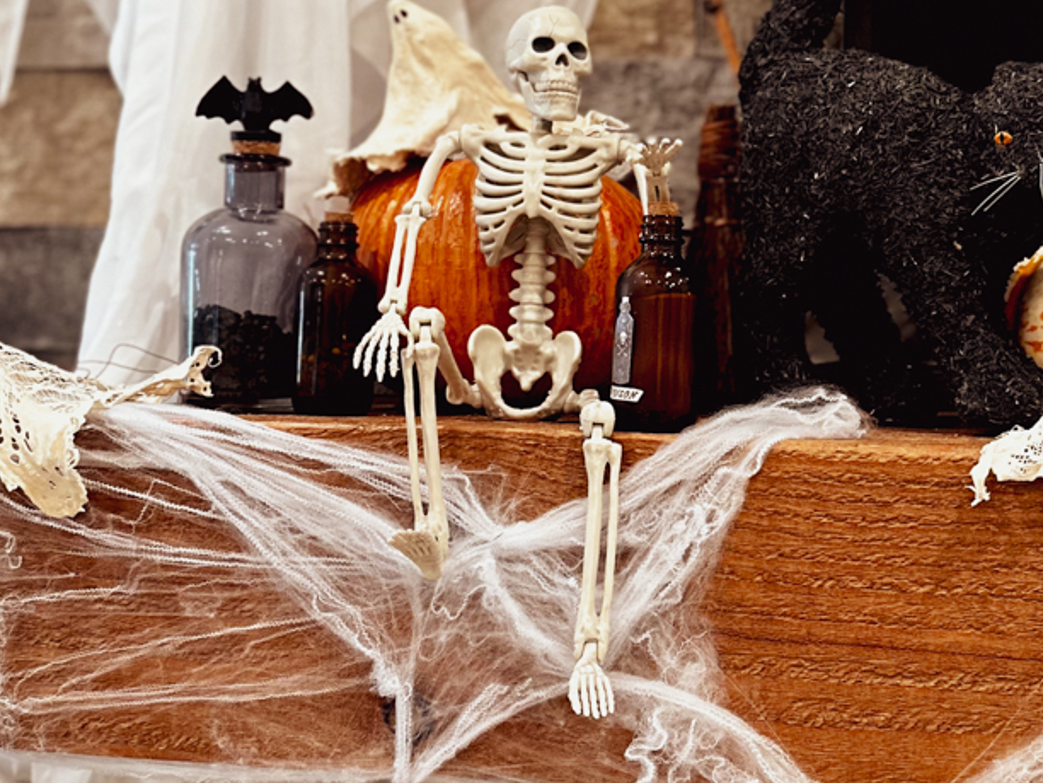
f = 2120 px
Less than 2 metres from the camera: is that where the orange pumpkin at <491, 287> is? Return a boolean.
True

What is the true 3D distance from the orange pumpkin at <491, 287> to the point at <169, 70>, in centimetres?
26.8 centimetres or so.

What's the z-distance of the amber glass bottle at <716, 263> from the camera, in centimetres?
Depth: 109.3 centimetres.

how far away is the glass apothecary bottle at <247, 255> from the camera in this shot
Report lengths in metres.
Looks like 1.069 metres.

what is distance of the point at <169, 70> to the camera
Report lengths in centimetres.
Around 118.2 centimetres.

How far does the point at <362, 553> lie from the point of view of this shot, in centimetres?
Somewhere near 100.8 centimetres.

